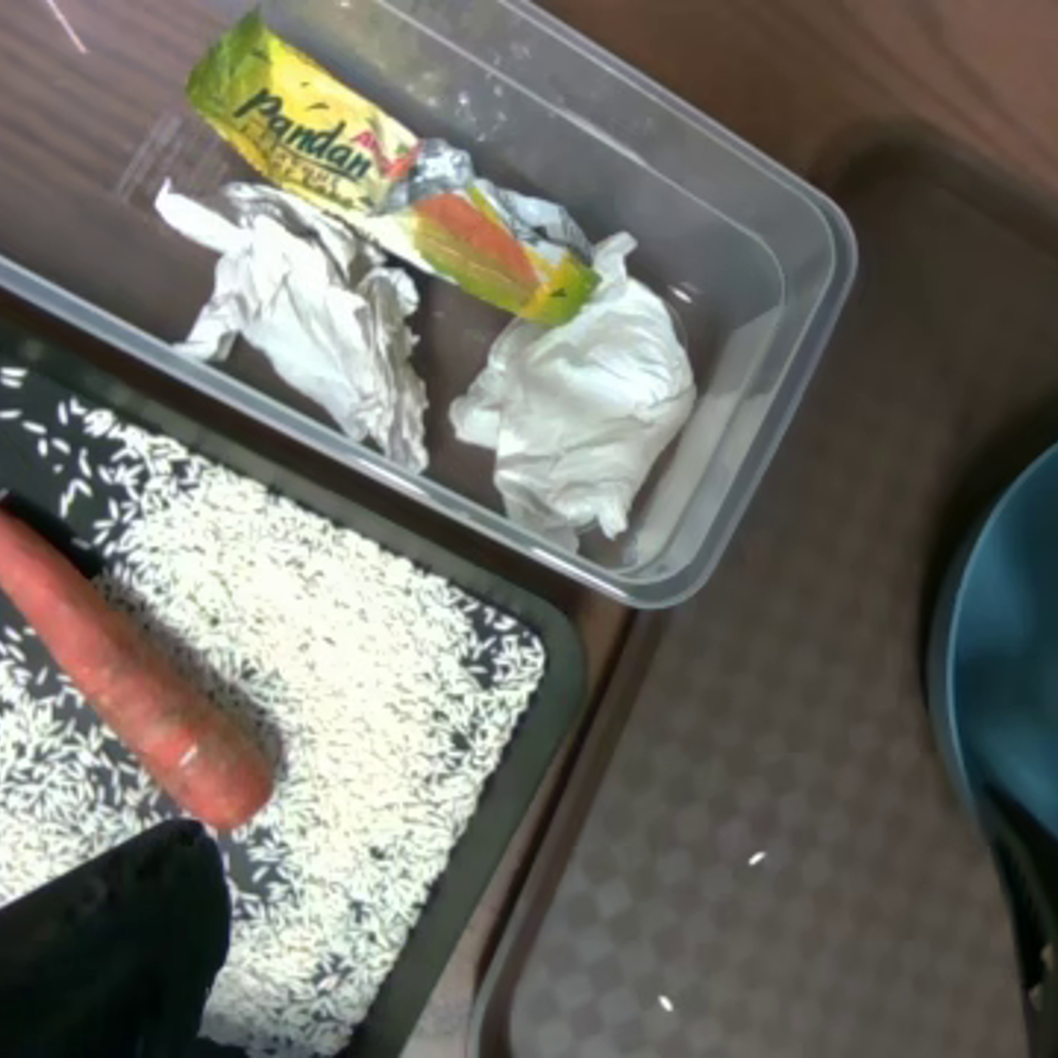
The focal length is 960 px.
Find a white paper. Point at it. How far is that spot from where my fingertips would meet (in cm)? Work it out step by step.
Where the fingertips would meet: at (659, 868), depth ≈ 9.5 cm
White paper: at (312, 295), depth ≈ 29.4 cm
Forward = object depth − fingertip depth = 29.4 − 9.5 = 19.9 cm
Right of the fingertips ≈ -10.9 cm
Down from the fingertips ≈ -10.6 cm
Straight-line distance = √(forward² + right² + down²) = √(19.9² + (-10.9)² + (-10.6)²) = 25.0 cm
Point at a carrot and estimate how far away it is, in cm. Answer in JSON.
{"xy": [201, 753], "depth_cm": 29.3}
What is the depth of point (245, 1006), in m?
0.31
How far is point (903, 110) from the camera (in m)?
0.40
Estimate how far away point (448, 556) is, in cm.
33.6
